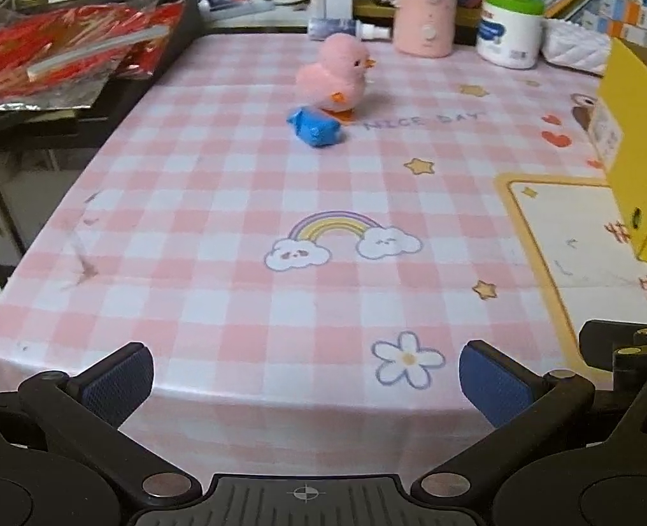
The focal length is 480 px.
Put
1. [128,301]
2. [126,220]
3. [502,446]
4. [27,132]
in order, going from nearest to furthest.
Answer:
[502,446], [128,301], [126,220], [27,132]

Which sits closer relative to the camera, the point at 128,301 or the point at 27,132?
the point at 128,301

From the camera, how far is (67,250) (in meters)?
0.315

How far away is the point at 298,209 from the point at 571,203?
235 mm

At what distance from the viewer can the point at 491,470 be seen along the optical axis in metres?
0.066

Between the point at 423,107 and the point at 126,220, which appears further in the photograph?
the point at 423,107

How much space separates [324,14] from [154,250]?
514mm

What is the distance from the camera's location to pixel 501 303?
0.953ft

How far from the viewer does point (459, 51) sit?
2.091 ft

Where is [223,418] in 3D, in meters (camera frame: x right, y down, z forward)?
(-0.053, 0.085, 0.246)

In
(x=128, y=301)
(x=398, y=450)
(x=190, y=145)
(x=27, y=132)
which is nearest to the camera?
(x=398, y=450)

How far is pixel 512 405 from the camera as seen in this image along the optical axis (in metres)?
0.107

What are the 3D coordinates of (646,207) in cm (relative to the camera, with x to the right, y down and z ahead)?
(25.4, -3.9, 31.1)

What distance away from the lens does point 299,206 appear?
35.8 centimetres

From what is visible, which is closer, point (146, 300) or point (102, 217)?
point (146, 300)

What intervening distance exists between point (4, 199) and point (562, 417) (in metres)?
1.260

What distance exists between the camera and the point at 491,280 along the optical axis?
0.306 metres

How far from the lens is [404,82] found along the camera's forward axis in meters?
0.536

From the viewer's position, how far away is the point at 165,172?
390 mm

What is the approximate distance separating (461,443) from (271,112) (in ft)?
1.190

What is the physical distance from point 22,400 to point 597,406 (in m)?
0.118

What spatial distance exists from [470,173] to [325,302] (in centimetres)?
19.4

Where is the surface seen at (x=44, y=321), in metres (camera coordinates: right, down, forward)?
(-0.178, 0.040, 0.267)
